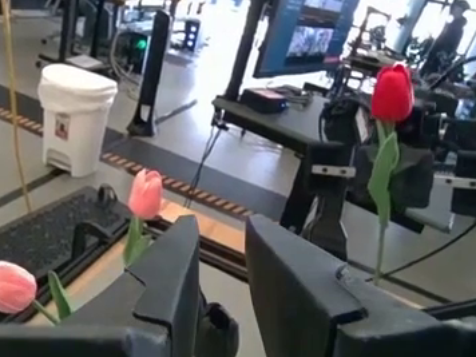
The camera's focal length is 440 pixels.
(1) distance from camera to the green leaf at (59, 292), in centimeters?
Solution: About 38.6 centimeters.
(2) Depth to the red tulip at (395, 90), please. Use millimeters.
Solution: Depth: 353 millimeters.
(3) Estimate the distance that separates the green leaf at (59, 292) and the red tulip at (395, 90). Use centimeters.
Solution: Approximately 33.5 centimeters.
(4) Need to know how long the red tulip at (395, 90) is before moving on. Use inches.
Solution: Around 1.8 inches long.
